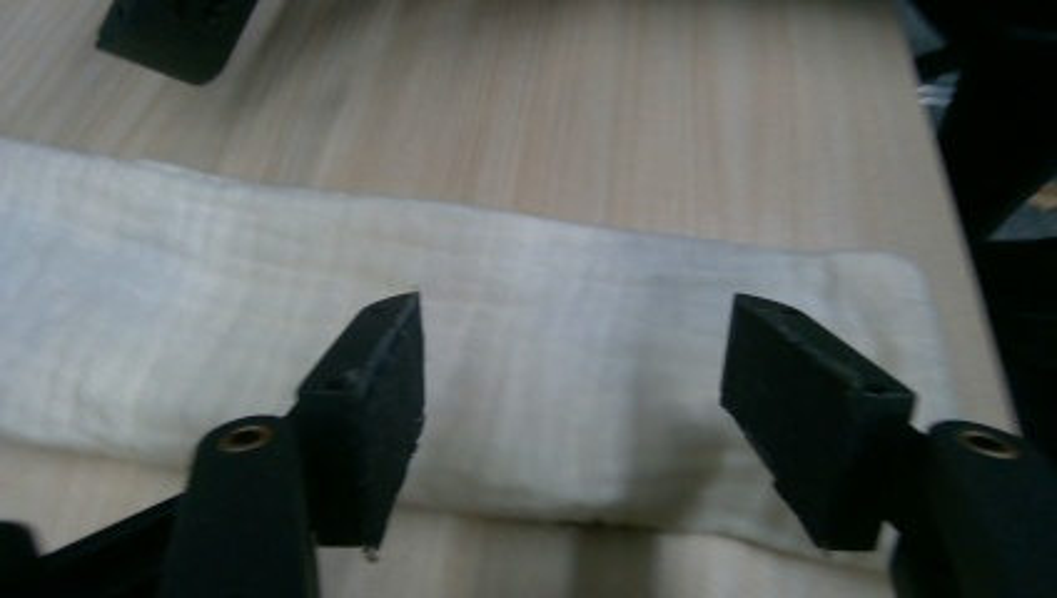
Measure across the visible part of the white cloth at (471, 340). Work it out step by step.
Physical span ≈ 8.1 cm
Edges: (450, 507), (488, 213)
Span in the image = √((488 − 450)² + (507 − 213)²) = 296 px
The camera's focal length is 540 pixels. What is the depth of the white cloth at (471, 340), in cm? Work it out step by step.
Distance = focal length × physical span ÷ span in the image = 540 × 8.1 ÷ 296 = 14.8 cm
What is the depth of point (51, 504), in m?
0.121
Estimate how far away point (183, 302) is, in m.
0.144
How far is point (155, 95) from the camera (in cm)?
18.0
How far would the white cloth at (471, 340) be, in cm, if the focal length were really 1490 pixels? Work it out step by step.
Distance = focal length × physical span ÷ span in the image = 1490 × 8.1 ÷ 296 = 40.8 cm
